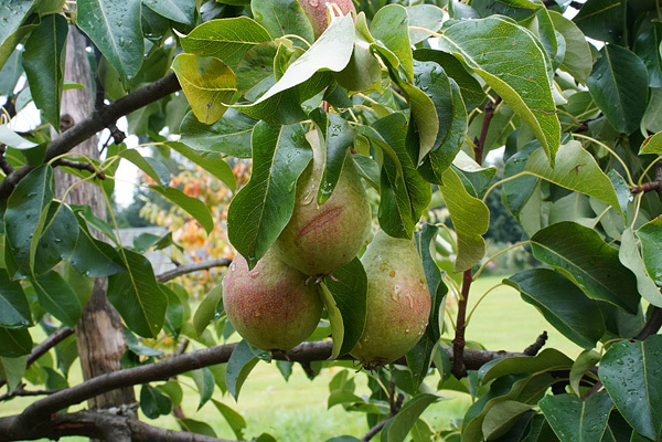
| the pear near (392,301) actual length | 8.0 cm. |
| the twig near (468,275) overall length | 22.8 cm. |
| the twig near (468,275) distance from viewpoint | 77.0 cm. |
| the dark green leaves near (267,189) overall length | 8.0 cm. |
| range to the green leaf near (510,71) | 50.8 cm. |
